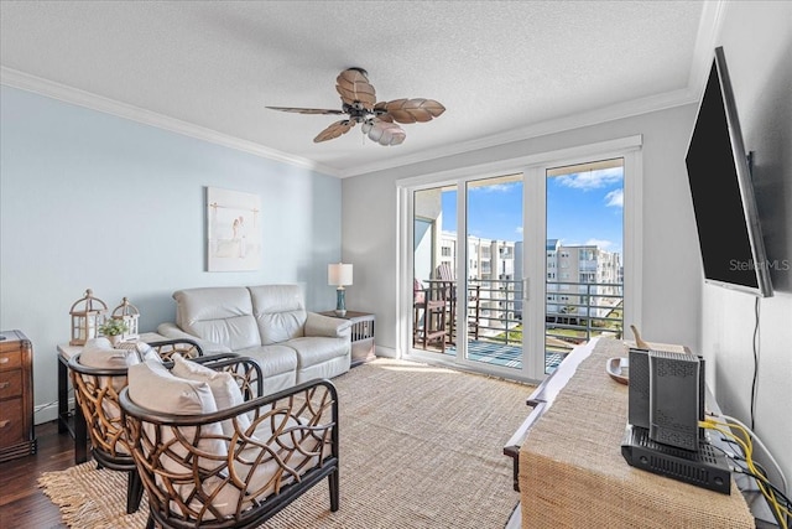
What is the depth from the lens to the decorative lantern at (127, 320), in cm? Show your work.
Edges: (119, 303), (138, 338)
Actual size parallel to the image plane ≈ 30.4 cm
Size in the image = √((138 - 119)² + (338 - 303)²) = 40 px
Focal length ≈ 350 px
Depth = focal length · actual size / size in the image = 350 · 30.4 / 40 = 266.0 cm
